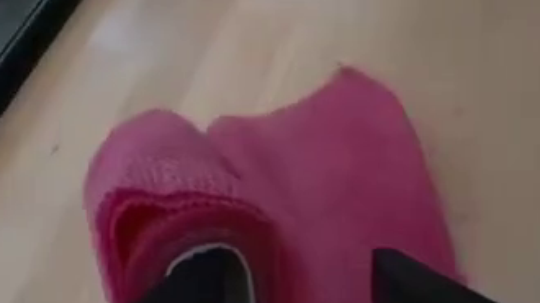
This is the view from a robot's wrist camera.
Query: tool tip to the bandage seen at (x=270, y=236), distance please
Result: 0.009 metres
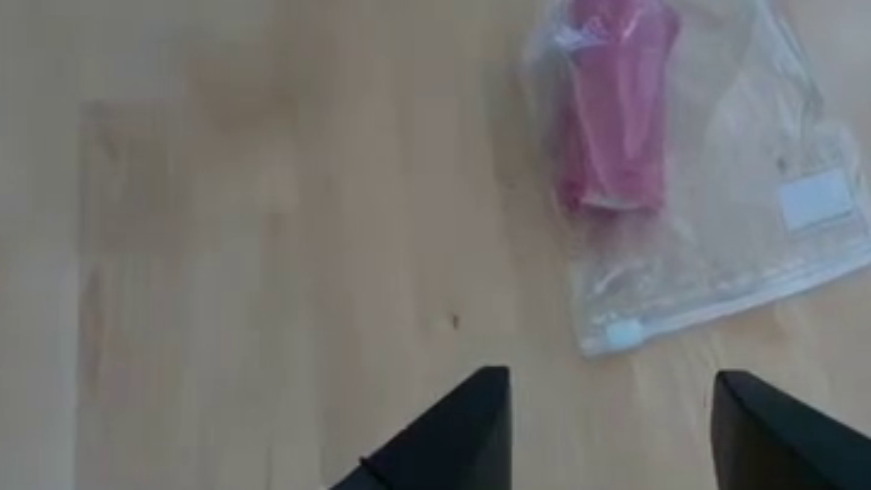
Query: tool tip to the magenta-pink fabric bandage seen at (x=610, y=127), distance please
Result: 0.246 metres
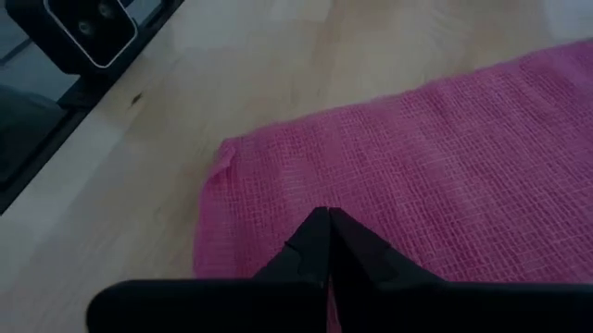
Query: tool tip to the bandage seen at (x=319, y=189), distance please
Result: 0.020 metres
